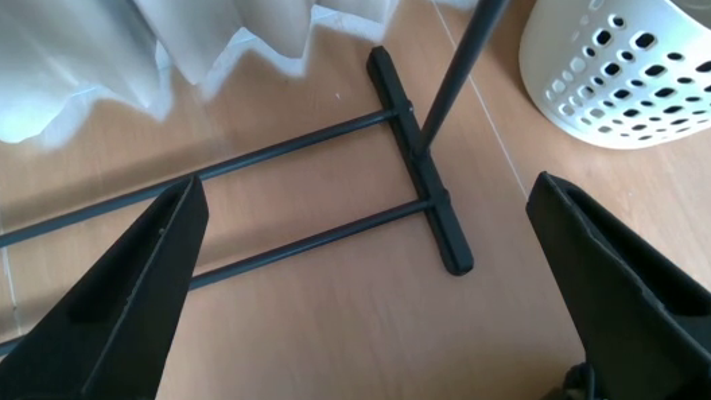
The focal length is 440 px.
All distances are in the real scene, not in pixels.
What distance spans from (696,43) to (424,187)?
37.4 centimetres

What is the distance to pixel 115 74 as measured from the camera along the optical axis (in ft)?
2.102

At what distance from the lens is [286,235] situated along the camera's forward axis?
711 mm

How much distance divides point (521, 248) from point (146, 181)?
2.061 feet

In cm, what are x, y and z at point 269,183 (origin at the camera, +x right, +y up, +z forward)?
(-14.2, 2.7, 73.2)

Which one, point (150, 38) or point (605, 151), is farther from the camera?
point (605, 151)

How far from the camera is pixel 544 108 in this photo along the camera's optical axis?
0.754 metres

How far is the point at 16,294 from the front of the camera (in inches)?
26.62

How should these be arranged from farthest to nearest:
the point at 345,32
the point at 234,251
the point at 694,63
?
the point at 345,32, the point at 234,251, the point at 694,63

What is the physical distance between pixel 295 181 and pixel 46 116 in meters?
0.428

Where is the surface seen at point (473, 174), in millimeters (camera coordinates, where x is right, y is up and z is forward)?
(197, 43, 749)

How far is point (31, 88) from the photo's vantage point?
0.660 metres

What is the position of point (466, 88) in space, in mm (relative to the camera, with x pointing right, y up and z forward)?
(196, 198, 792)

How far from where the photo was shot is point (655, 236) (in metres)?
0.728

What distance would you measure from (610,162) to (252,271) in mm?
625

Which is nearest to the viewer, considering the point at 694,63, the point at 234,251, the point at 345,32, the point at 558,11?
the point at 694,63

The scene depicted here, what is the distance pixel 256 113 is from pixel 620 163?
2.058ft

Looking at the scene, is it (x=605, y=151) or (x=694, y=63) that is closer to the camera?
(x=694, y=63)

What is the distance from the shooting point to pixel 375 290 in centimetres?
69.3

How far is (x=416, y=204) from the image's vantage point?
2.320ft

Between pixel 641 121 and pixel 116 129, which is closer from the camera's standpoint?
pixel 641 121

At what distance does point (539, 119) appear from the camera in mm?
779

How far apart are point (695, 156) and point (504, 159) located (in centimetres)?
32.7
